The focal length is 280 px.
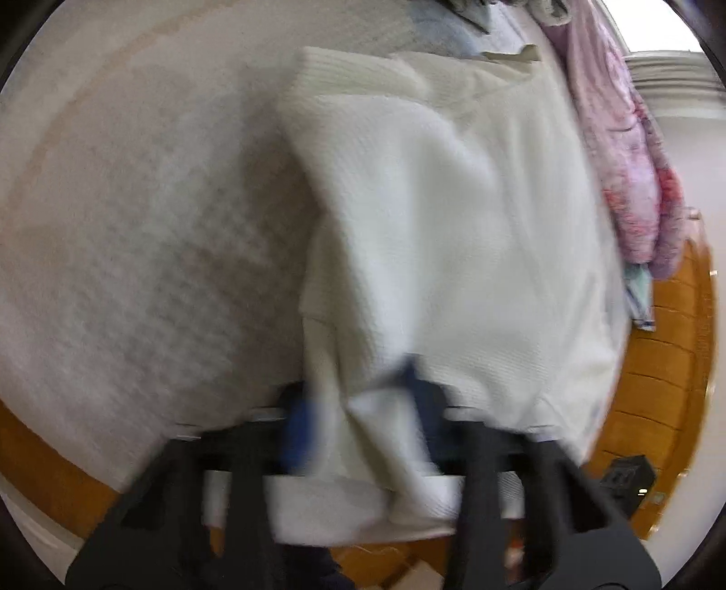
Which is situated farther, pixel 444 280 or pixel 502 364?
pixel 502 364

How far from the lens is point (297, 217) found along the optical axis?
10.7cm

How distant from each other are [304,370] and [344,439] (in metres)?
0.034

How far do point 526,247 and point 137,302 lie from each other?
8.23 inches

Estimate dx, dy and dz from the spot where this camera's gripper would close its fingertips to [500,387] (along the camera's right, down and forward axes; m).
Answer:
(0.090, 0.028, 0.028)

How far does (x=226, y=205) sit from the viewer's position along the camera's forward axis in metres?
0.091

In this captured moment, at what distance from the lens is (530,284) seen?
164mm

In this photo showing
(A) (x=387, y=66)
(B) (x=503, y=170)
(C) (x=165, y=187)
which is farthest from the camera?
(B) (x=503, y=170)

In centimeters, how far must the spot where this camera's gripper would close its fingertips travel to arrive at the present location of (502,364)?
9.2

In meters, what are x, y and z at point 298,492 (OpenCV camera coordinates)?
(-0.034, 0.104, 0.114)

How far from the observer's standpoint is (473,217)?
0.133 metres

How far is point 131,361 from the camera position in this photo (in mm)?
75

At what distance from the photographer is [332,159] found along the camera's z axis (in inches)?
3.30

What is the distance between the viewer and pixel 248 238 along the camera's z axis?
0.319 feet

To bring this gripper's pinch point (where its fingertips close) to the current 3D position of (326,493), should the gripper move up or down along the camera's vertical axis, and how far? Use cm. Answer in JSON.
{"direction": "down", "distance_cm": 7.5}

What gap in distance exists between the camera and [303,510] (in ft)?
0.379

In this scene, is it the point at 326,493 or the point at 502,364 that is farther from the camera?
the point at 502,364

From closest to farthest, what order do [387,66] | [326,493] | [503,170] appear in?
[387,66] → [326,493] → [503,170]

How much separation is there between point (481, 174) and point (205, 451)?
0.555 feet

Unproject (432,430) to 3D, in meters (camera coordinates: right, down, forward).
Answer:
(0.020, 0.040, 0.071)

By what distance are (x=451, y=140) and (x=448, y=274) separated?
0.066 meters

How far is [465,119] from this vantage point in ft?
0.421

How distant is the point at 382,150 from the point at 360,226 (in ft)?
0.101

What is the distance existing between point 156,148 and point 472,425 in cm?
14.4

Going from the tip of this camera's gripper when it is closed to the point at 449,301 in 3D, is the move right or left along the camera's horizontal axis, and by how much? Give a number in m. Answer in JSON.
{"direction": "right", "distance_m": 0.043}

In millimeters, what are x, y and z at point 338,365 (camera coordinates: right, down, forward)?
(-9, 27, 99)

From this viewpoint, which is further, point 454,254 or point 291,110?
point 454,254
